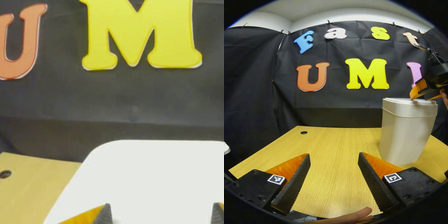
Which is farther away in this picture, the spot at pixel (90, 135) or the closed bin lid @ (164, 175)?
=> It's the spot at pixel (90, 135).
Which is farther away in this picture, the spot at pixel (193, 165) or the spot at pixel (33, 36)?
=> It's the spot at pixel (33, 36).
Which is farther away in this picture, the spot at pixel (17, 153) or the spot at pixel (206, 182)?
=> It's the spot at pixel (17, 153).
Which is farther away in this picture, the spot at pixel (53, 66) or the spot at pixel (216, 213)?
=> It's the spot at pixel (53, 66).
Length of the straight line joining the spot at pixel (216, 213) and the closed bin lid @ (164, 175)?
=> Best guess: 82 mm.
